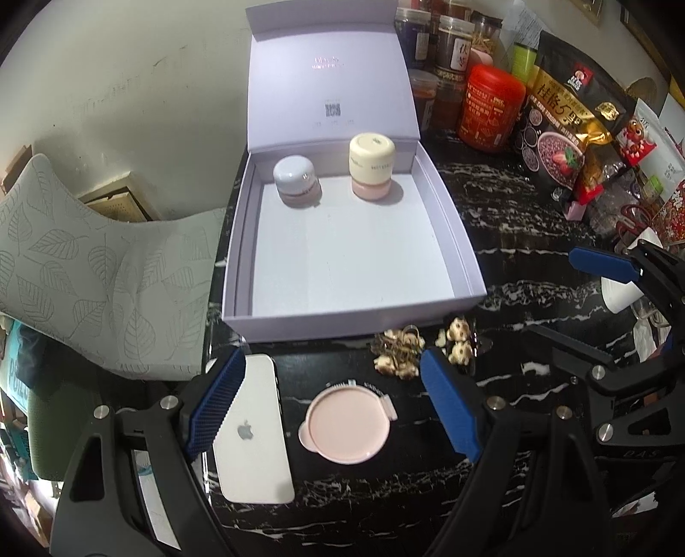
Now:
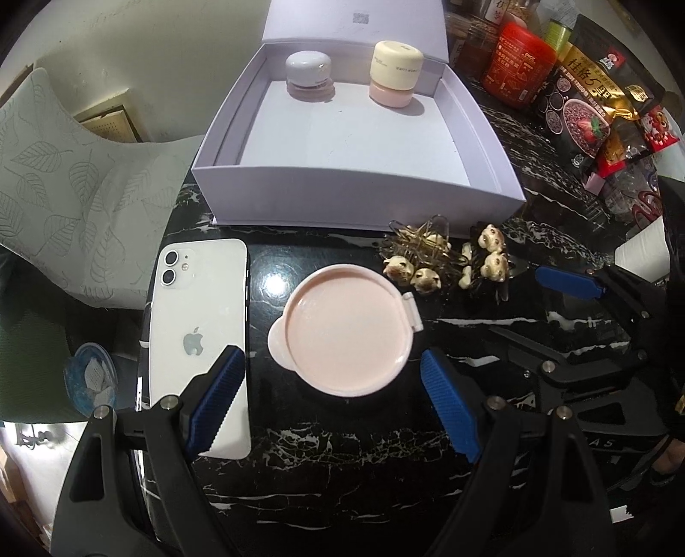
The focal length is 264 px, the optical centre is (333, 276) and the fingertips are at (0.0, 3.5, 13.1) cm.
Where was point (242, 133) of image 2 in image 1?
[249, 256]
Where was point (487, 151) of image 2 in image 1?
[457, 240]
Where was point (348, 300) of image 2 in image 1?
[348, 405]
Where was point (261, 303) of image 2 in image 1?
[289, 400]
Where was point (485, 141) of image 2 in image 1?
[455, 230]
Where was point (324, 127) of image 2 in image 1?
[317, 239]
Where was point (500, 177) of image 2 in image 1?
[468, 269]
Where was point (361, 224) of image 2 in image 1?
[356, 332]
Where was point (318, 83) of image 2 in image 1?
[305, 189]
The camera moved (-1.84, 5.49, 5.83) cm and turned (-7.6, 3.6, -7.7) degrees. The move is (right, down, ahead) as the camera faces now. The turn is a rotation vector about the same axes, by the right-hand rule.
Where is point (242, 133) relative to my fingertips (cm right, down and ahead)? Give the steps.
Same point in image 1: (249, 256)
Lens distortion: too large to triangulate
Depth ≈ 19.2 cm
Right of the camera ≈ -7.8 cm
Down from the camera ≈ -12.1 cm
From the fingertips = (right, down, depth) - fingertips = (-7.8, -12.1, 19.2) - (0.0, 3.5, 13.1) = (-7.8, -15.6, 6.1) cm
Between the fingers? no
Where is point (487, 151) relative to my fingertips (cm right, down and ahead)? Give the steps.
Same point in image 1: (457, 240)
Lens distortion: too large to triangulate
Depth ≈ 17.2 cm
Right of the camera ≈ 12.8 cm
Down from the camera ≈ -10.3 cm
From the fingertips = (right, down, depth) - fingertips = (12.8, -10.3, 17.2) - (0.0, 3.5, 13.1) = (12.8, -13.8, 4.1) cm
Between the fingers? no
